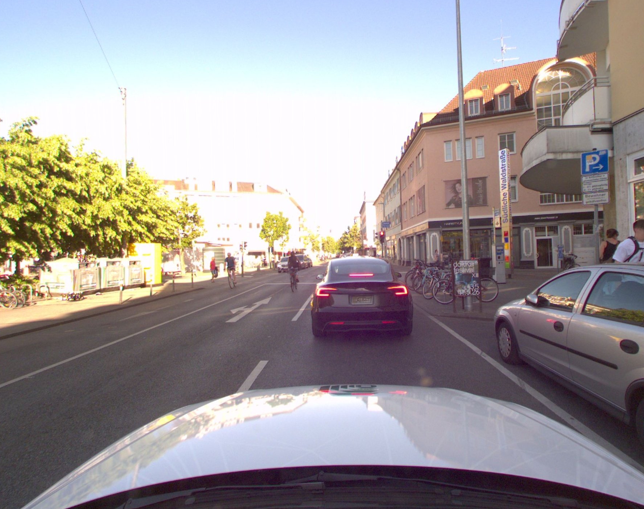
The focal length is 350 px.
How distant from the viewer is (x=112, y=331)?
8.25 metres

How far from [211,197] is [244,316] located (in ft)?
252

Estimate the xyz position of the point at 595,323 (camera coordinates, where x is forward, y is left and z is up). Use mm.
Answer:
(2838, -2327, -573)

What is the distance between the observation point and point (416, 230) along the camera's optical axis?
31353mm

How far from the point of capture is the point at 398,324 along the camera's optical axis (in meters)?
5.75

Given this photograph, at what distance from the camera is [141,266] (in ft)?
63.3

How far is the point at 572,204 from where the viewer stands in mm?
22808

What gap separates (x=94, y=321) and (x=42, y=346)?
3.29 m

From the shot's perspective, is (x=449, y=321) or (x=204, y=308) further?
(x=204, y=308)

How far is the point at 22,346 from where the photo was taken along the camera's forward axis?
7.25m

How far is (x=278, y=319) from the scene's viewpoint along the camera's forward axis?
27.6 feet

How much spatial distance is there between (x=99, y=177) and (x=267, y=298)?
417 inches

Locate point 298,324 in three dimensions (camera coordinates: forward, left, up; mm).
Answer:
(7711, 471, -1501)

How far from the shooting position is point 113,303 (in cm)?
1378

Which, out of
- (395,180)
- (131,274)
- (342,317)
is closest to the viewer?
(342,317)

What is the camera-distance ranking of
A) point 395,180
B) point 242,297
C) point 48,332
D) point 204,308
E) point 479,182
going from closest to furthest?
1. point 48,332
2. point 204,308
3. point 242,297
4. point 479,182
5. point 395,180

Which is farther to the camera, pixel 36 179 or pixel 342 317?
pixel 36 179

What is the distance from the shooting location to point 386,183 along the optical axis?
47932mm

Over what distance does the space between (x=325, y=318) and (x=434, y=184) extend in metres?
23.5

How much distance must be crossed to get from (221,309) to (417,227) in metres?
23.8

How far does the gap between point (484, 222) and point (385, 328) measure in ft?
74.0

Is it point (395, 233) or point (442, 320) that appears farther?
point (395, 233)

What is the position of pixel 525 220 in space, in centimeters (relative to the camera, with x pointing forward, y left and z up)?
(2394, -1447, 238)
